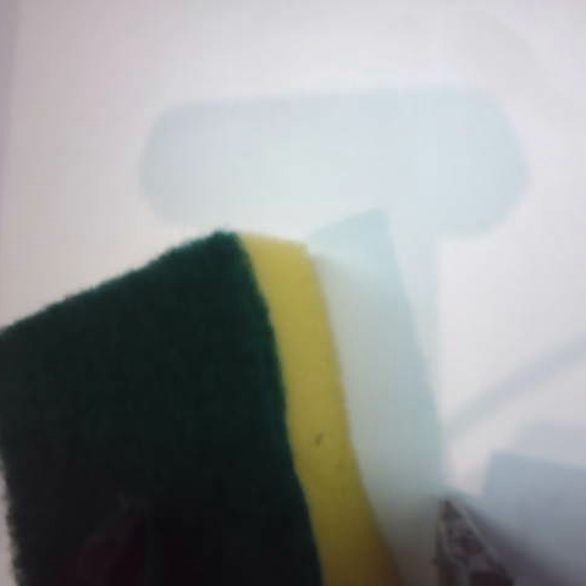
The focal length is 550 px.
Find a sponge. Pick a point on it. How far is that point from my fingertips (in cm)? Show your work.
Where the fingertips would meet: pixel (294, 507), depth ≈ 9.6 cm
Sponge: pixel (164, 412), depth ≈ 9.3 cm
Forward = object depth - fingertip depth = 9.3 - 9.6 = -0.3 cm
Right of the fingertips ≈ -2.2 cm
Down from the fingertips ≈ -1.7 cm
Total distance = sqrt(forward^2 + right^2 + down^2) = sqrt((-0.3)^2 + (-2.2)^2 + (-1.7)^2) = 2.8 cm
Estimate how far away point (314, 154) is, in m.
0.118
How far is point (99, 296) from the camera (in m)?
0.099
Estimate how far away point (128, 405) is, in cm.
9.6
